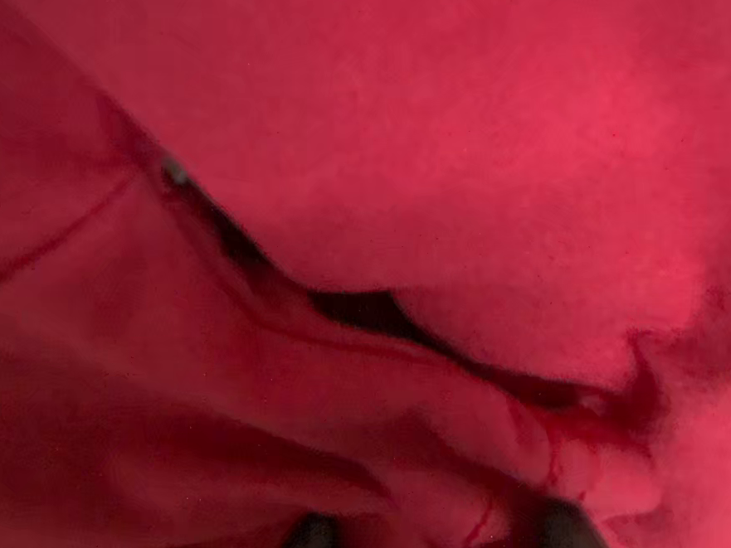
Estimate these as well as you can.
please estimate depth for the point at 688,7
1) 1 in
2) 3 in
2

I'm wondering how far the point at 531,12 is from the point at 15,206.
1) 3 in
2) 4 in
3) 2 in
1

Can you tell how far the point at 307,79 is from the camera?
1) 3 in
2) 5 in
1

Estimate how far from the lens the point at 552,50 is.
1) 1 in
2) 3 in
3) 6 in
2

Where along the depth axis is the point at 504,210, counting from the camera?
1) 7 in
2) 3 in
2

